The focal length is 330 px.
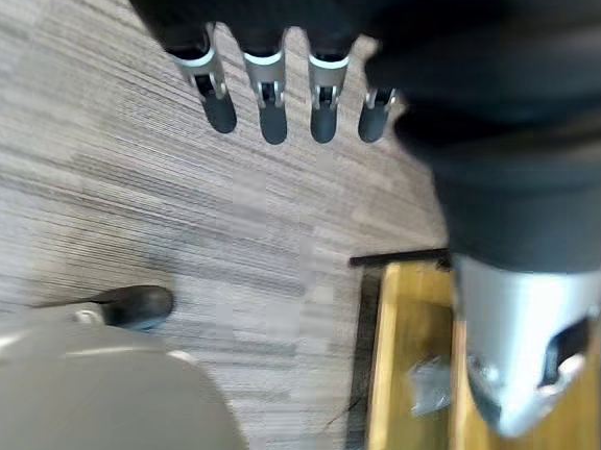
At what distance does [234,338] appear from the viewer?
61.9 cm

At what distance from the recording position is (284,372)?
0.652 m

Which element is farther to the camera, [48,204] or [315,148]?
[315,148]

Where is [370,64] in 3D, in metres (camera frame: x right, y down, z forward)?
(0.015, -0.034, 0.069)

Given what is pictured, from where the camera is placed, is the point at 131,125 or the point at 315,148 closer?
the point at 131,125

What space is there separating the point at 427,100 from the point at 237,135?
0.678 metres

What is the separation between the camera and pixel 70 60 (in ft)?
1.904

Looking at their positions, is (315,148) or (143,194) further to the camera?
(315,148)

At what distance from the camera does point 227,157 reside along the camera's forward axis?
68.1 centimetres

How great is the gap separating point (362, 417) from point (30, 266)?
0.696 meters

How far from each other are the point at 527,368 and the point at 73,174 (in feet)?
2.153

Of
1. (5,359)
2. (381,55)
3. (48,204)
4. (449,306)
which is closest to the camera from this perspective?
(381,55)

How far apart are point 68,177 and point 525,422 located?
2.163 ft

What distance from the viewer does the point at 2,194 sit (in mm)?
513

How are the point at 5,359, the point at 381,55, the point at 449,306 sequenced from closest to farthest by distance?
the point at 381,55
the point at 5,359
the point at 449,306

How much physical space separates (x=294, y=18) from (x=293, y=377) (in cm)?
69.0

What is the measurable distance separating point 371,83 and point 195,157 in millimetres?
628

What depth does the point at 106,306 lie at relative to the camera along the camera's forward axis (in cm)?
50.7

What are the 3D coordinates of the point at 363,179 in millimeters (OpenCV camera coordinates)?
(161, -116, 832)

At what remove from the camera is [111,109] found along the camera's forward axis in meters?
0.598

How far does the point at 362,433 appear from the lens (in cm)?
70.5

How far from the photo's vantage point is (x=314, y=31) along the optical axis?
0.072m

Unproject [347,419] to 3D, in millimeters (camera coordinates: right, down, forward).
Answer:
(104, 427, 697)
